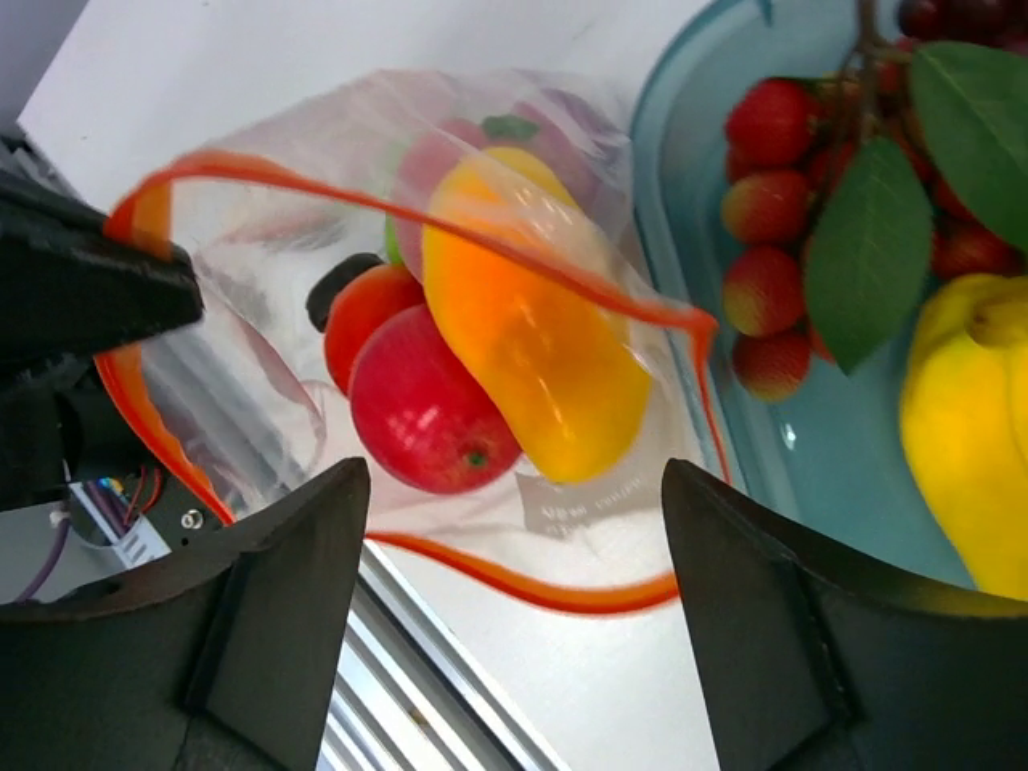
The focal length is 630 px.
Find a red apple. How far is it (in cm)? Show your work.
Location: (423, 423)
Endpoints: (370, 339), (473, 488)
Apparent size = sqrt((473 - 370)**2 + (488 - 339)**2) = 181 px
True size ~ 7.1 cm
Distance from the camera = focal length * true size / apparent size = 630 * 7.1 / 181 = 24.7 cm
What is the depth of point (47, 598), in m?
0.485
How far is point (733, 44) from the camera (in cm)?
26.6
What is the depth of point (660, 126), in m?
0.268
